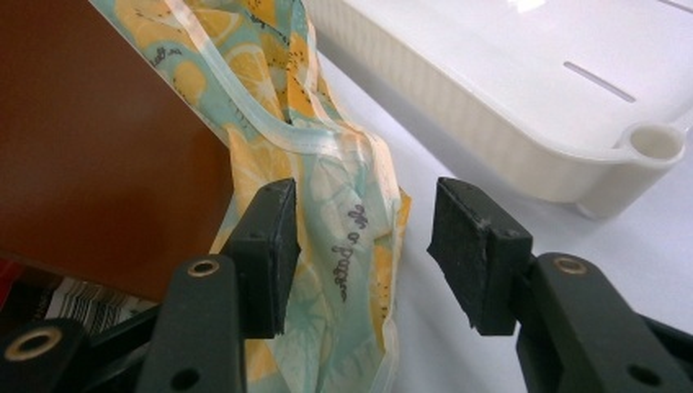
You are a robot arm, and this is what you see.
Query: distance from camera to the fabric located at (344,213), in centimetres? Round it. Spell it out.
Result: Nine centimetres.
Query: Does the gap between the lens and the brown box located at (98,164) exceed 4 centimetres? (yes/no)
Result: Yes.
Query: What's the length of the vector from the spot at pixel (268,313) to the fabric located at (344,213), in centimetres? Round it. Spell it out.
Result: Three centimetres.
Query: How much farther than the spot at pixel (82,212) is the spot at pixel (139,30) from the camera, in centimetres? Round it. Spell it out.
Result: Six centimetres.
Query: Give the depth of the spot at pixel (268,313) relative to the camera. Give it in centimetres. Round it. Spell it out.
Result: Seven centimetres.
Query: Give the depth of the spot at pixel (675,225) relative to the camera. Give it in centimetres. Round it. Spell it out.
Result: Thirteen centimetres.
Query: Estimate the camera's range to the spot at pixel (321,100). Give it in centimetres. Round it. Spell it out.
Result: Fifteen centimetres.
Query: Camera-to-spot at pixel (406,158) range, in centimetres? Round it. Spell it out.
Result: Seventeen centimetres.
